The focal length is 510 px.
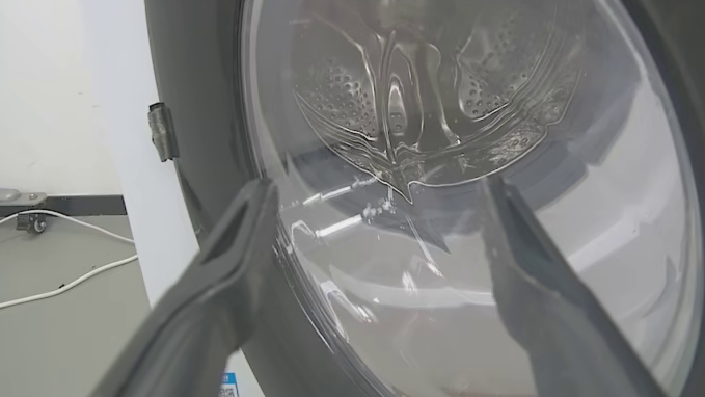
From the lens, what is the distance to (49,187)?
117.0cm

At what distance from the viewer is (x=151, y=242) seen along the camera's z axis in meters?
0.52

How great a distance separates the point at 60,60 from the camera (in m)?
1.02

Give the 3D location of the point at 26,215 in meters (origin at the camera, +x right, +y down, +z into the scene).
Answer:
(-0.720, 0.037, 1.163)

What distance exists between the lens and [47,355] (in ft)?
2.77

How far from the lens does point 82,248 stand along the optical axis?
1.10 meters

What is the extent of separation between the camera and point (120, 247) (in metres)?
1.09

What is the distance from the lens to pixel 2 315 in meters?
0.93

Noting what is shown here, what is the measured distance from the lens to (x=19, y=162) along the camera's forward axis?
1140 mm

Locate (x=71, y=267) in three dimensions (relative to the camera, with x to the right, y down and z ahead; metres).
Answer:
(-0.558, 0.136, 1.049)

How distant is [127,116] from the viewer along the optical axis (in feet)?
1.47
